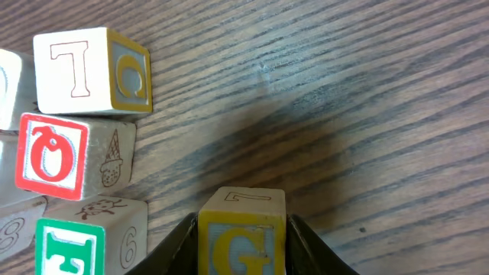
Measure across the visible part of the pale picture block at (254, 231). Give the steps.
Real size ≈ 2.8 cm
Edge pixels: (198, 231), (285, 231)
Size in pixels = 285 − 198 = 87 px
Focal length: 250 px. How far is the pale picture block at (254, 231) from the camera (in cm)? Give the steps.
Depth = focal length × real size ÷ size in pixels = 250 × 2.8 ÷ 87 = 8.0 cm
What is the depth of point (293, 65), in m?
0.105
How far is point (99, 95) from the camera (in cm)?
8.8
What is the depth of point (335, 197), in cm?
10.5
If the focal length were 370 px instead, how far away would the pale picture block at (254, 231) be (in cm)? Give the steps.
Depth = focal length × real size ÷ size in pixels = 370 × 2.8 ÷ 87 = 11.9 cm
